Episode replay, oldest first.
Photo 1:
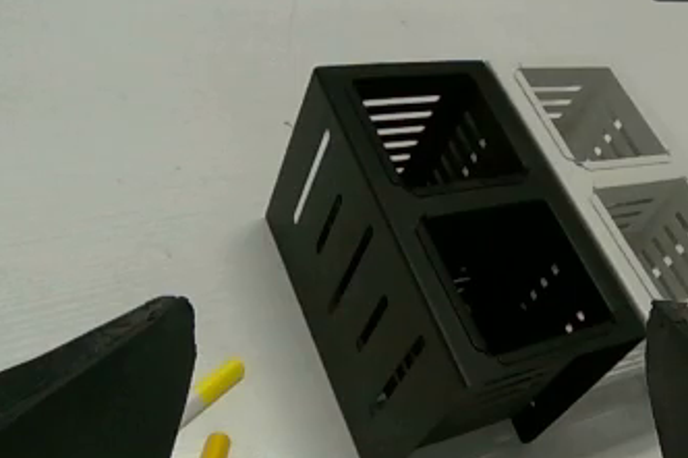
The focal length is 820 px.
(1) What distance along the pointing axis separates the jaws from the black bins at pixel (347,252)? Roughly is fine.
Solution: 17 cm
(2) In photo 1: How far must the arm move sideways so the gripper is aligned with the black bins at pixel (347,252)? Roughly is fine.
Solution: Left by 5 cm
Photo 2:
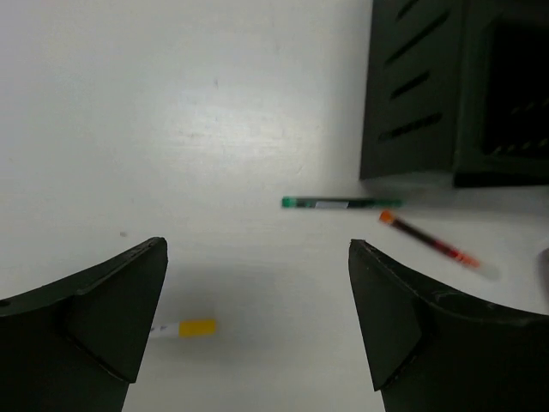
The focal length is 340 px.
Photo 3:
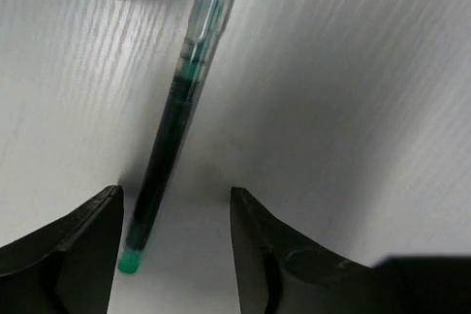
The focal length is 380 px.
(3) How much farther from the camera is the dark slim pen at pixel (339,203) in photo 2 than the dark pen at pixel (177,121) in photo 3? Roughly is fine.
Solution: 17 cm
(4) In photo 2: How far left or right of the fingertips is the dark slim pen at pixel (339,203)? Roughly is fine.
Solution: Right by 7 cm
